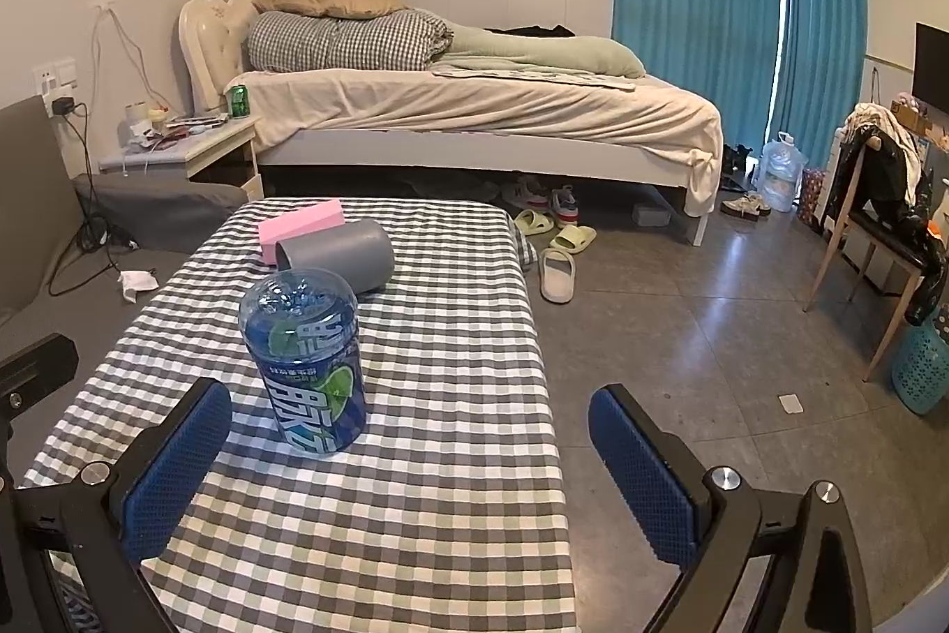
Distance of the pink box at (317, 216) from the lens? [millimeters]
456 mm
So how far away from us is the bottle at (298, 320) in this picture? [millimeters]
233 mm
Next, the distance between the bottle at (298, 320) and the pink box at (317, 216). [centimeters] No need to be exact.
24 cm
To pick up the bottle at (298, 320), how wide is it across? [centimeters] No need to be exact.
6 cm
